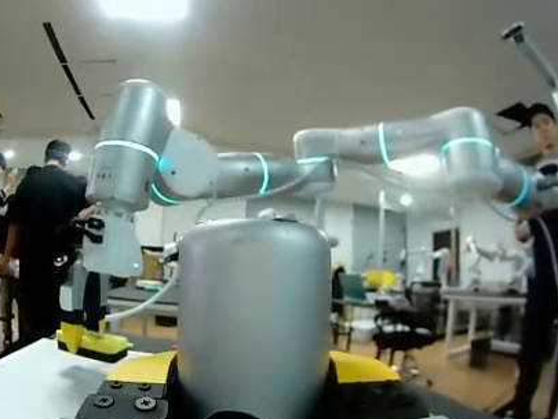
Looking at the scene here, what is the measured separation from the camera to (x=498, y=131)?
284.5 cm

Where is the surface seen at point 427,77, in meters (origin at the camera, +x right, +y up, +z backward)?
(1.388, 1.229, -2.257)

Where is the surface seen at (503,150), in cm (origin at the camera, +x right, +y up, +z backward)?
(322.5, 89.1, -321.1)

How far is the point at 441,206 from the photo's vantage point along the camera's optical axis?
501.8 cm

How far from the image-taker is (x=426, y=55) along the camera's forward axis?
198.5cm

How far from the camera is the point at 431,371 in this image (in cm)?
229.2

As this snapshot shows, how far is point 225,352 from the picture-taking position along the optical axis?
0.227ft

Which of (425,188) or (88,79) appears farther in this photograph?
(425,188)

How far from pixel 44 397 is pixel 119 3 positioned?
2133 mm

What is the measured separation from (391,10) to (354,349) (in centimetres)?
332.0

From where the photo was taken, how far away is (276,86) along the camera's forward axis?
8.735ft

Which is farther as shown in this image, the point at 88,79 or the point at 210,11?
the point at 88,79

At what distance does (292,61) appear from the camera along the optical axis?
2297 mm

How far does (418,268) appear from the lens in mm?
4702

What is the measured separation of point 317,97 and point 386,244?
317.8 centimetres

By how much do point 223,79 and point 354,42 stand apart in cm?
124.9

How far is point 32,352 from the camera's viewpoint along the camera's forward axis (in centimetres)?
30.8

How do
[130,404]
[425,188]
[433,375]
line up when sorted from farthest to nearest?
[425,188]
[433,375]
[130,404]

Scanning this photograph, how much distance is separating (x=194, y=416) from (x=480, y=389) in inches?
107.30

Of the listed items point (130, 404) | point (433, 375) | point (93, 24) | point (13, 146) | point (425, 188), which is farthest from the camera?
point (425, 188)

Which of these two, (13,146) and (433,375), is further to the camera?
(13,146)

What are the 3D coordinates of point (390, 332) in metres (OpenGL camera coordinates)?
(0.945, -1.003, -2.147)

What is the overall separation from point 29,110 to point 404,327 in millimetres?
4738
